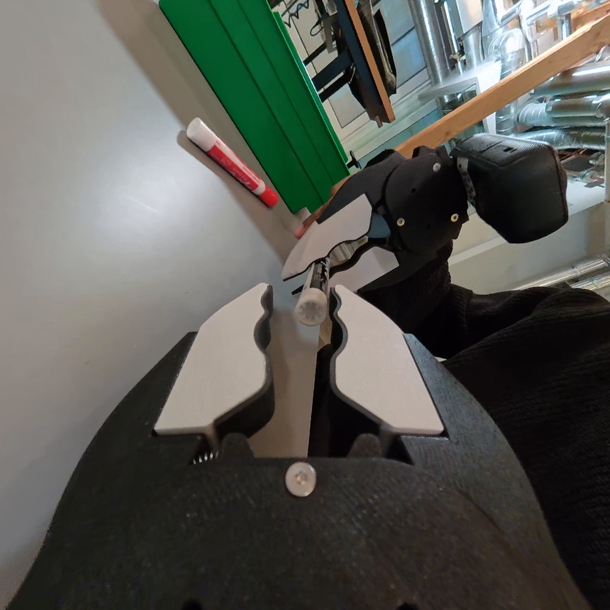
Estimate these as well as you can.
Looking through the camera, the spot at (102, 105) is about 6 inches away.
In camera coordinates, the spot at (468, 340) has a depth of 15 inches.
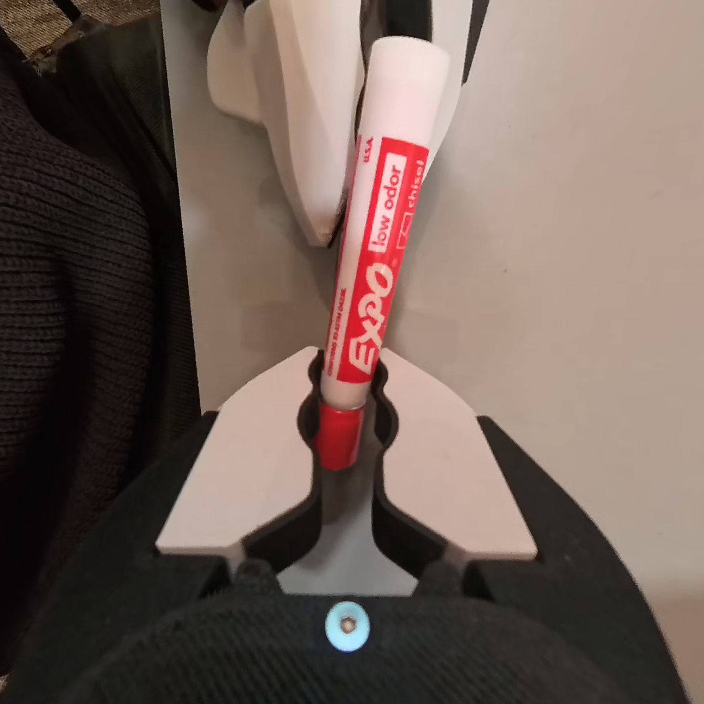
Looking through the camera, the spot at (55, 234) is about 7 inches away.
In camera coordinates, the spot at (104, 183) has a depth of 7 inches.
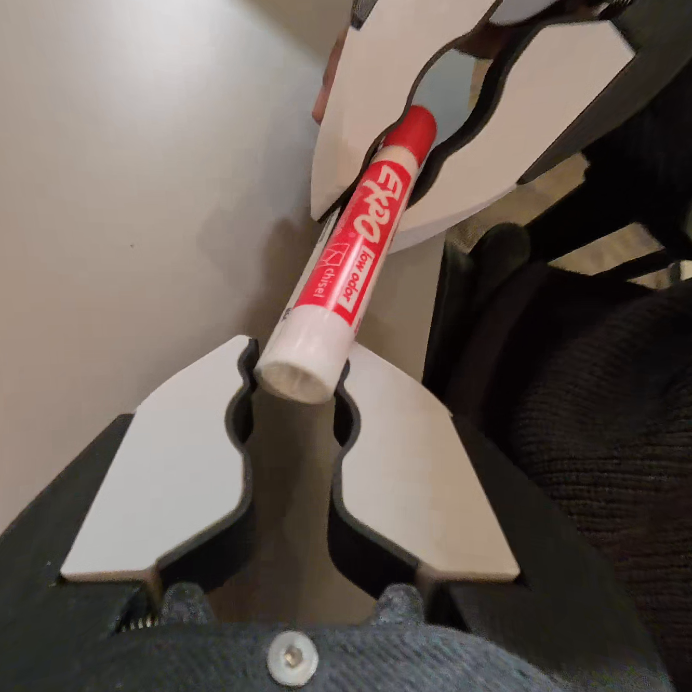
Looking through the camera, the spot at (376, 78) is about 5 inches away.
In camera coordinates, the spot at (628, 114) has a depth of 6 inches.
